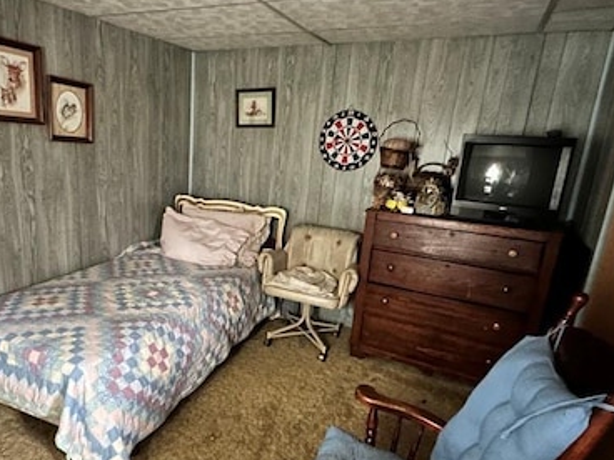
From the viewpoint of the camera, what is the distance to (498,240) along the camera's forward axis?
2.63m

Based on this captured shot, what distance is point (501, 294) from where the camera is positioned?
8.77ft

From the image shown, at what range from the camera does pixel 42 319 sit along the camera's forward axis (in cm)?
188

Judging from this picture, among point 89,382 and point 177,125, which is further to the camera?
point 177,125

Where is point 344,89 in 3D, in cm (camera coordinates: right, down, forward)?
(24, -106, 329)

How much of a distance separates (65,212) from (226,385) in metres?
1.59

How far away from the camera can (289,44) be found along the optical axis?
10.7 ft

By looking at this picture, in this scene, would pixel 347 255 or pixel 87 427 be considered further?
pixel 347 255

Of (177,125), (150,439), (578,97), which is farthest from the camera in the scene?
(177,125)

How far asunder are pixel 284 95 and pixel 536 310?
2.33m

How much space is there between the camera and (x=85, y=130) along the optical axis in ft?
8.72

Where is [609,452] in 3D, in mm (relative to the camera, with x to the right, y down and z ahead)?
(1044, 796, 1586)

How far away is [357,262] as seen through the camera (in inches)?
125

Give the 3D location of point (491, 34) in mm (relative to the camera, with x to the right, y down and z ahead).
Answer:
(1149, -1259, 2976)

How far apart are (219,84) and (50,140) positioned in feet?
5.25

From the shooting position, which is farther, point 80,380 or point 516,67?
point 516,67

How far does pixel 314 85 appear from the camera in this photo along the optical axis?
11.0 feet

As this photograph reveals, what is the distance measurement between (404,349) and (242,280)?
1.21 metres

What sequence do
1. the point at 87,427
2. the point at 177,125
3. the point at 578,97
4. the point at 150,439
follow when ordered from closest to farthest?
1. the point at 87,427
2. the point at 150,439
3. the point at 578,97
4. the point at 177,125

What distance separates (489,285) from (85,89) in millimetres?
2899

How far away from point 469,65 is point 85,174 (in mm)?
2755

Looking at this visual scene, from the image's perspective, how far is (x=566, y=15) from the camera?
101 inches

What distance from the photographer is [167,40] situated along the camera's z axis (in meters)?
3.23
